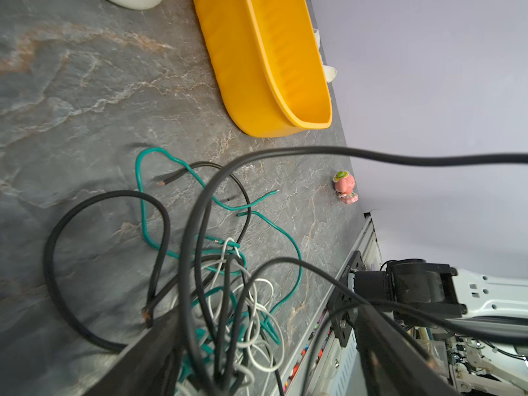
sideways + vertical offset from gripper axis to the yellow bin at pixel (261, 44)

0.1 in left and 4.2 in up.

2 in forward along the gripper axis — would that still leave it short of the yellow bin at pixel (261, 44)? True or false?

True.

